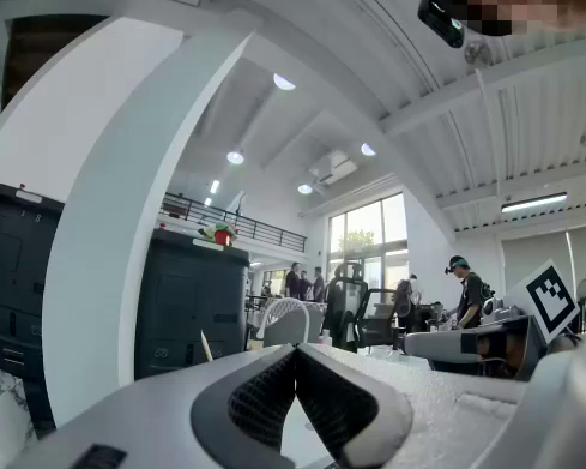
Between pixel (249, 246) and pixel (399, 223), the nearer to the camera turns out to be pixel (399, 223).
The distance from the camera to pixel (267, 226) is 672 cm.
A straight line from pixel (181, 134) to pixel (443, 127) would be 238 cm long.
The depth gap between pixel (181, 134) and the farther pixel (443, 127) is 97 cm.
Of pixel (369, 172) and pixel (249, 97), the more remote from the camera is pixel (369, 172).
